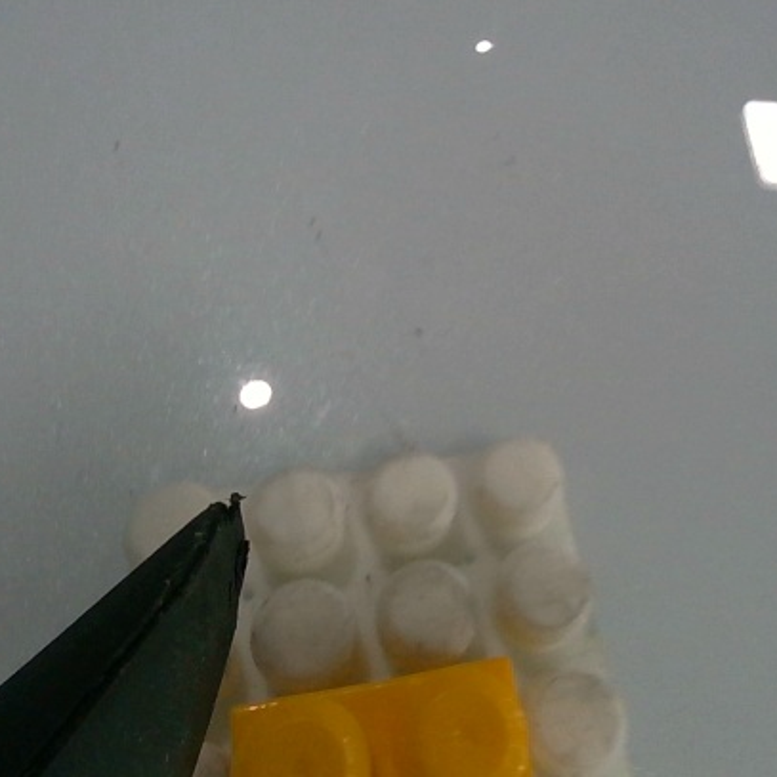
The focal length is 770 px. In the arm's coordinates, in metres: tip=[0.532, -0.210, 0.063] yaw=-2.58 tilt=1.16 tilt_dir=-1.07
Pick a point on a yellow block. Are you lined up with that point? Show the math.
Yellow block: pixel (451, 720)
Spot straight below the gripper: (427, 677)
Gap right in the image ≈ 0.001 m
Gap up in the image ≈ -0.016 m
Image right, in the arm's axes = (cos(yaw), sin(yaw)) = (cos(-2.58), sin(-2.58)) = (-0.846, -0.533)
Image up, in the arm's axes = (-sin(yaw), cos(yaw)) = (0.533, -0.846)
Move = gap right · image right + gap up · image up = 0.001 · (-0.846, -0.533) + (-0.016) · (0.533, -0.846) = (-0.009, 0.013) m
Goal = tip + move = (0.532, -0.210) + (-0.009, 0.013) = (0.523, -0.197) m
Distance to move = √((-0.009)² + 0.013²) = 0.016 m
Lined up (within 0.02 m)? 0.016 < 0.02, so yes
